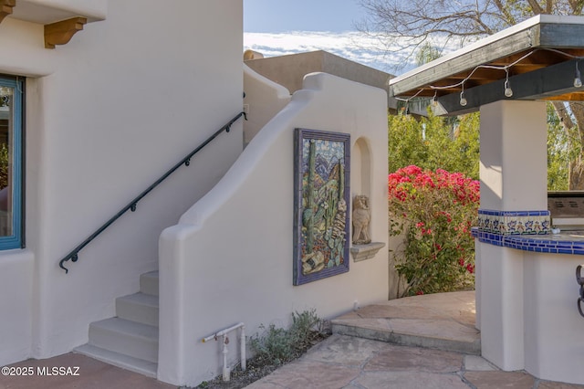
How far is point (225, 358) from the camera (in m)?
4.168
